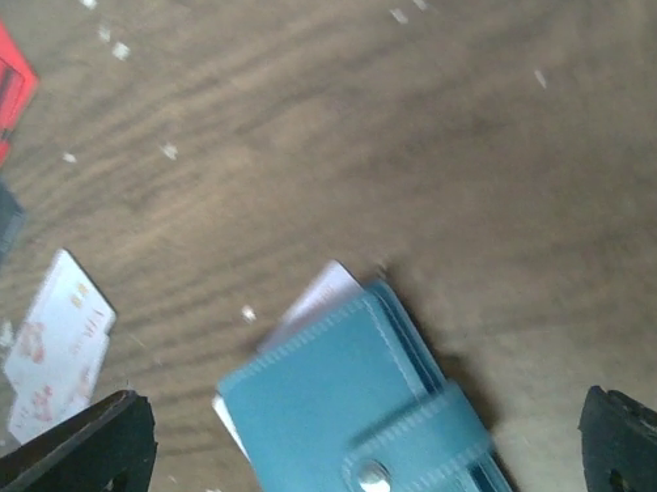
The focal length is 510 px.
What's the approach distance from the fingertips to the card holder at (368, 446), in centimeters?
Approx. 4.4 cm
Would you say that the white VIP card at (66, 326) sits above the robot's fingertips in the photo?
Yes
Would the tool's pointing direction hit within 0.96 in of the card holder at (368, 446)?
No
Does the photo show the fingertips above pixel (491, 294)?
No
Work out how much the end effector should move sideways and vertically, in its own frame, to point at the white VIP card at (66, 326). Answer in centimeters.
Left by 15.5 cm and down by 8.1 cm
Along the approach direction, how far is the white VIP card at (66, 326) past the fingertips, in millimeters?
Approx. 144 mm
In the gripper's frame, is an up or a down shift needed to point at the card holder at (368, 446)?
Down
